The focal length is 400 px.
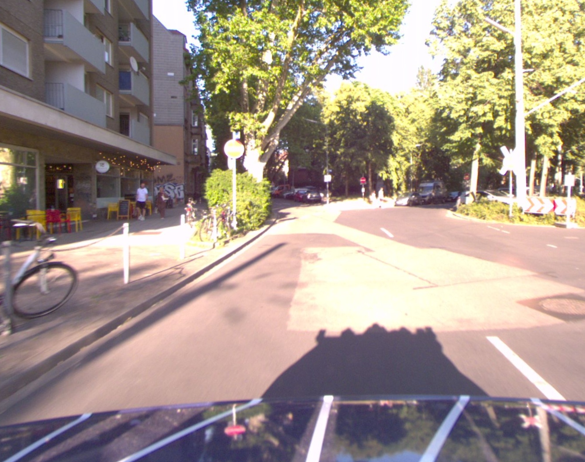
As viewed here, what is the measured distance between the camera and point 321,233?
15.5 metres

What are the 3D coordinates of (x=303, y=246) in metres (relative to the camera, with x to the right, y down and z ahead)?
(0.42, 0.45, 12.11)

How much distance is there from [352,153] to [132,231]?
29443 mm

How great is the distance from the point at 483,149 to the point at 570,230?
32.7ft

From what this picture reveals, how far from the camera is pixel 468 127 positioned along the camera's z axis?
875 inches

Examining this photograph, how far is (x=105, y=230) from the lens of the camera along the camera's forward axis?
648 inches

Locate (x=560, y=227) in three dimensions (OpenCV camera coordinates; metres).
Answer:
(10.20, -0.14, 14.42)

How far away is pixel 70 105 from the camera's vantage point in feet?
52.4

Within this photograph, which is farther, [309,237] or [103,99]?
[103,99]

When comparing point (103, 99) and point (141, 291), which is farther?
point (103, 99)

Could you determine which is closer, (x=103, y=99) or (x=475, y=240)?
(x=475, y=240)

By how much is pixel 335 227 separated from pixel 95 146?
11.0m

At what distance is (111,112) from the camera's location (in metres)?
22.2

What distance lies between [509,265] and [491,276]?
142cm

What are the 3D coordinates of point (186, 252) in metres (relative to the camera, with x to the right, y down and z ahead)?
(-2.63, 0.52, 10.66)

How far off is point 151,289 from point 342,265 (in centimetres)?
389

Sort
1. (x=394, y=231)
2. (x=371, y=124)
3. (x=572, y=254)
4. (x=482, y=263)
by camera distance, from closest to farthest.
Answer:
1. (x=482, y=263)
2. (x=572, y=254)
3. (x=394, y=231)
4. (x=371, y=124)

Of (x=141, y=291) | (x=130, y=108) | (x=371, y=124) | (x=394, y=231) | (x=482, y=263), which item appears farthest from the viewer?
(x=371, y=124)

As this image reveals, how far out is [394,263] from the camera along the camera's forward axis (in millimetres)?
9326

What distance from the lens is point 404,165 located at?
4611 cm

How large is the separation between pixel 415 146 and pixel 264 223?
117 ft

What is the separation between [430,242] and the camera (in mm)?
12650

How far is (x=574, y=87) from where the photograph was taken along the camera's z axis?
62.9 ft
